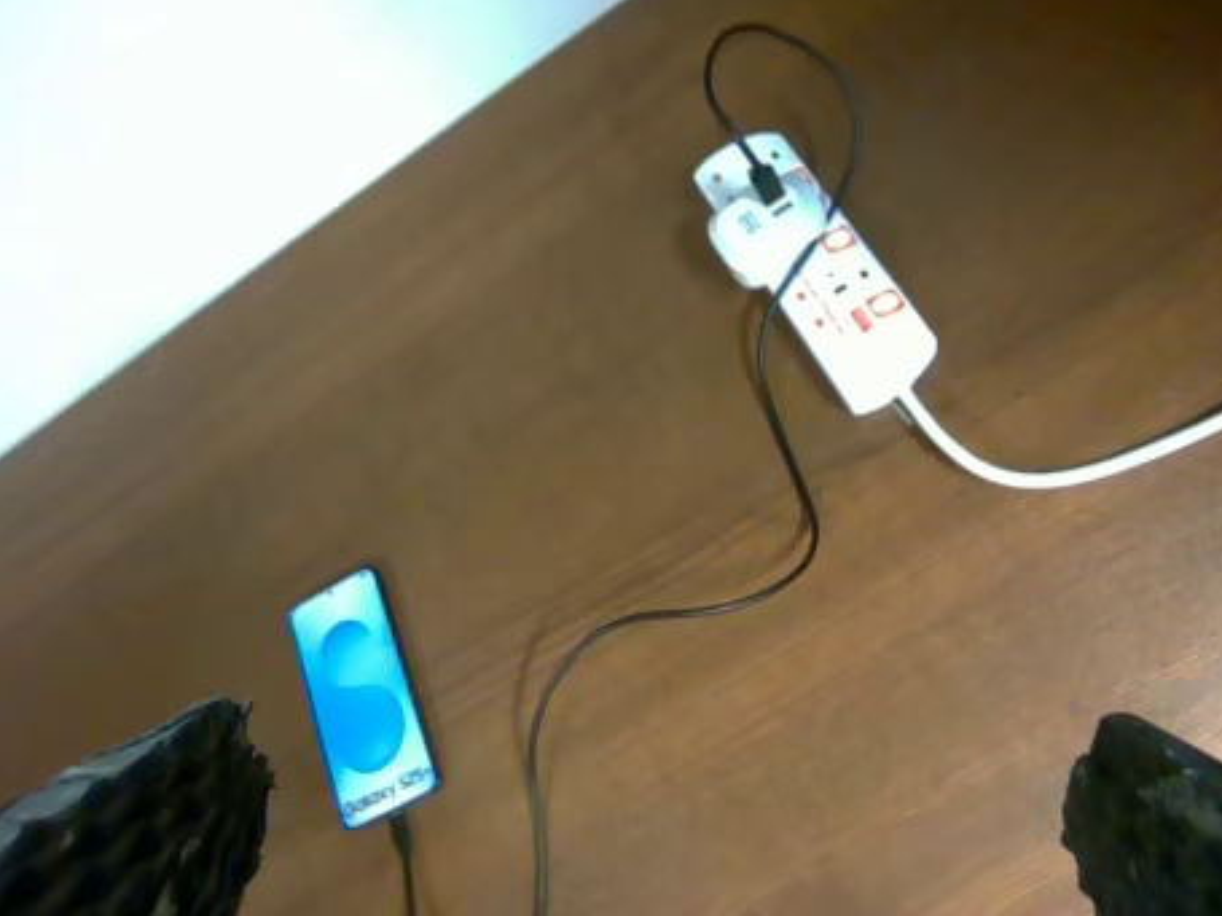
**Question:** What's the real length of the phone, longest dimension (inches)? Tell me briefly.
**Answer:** From one end to the other, the phone is roughly 6.2 inches.

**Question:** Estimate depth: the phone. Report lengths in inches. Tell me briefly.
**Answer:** The distance from the camera to the phone is 22.5 inches.

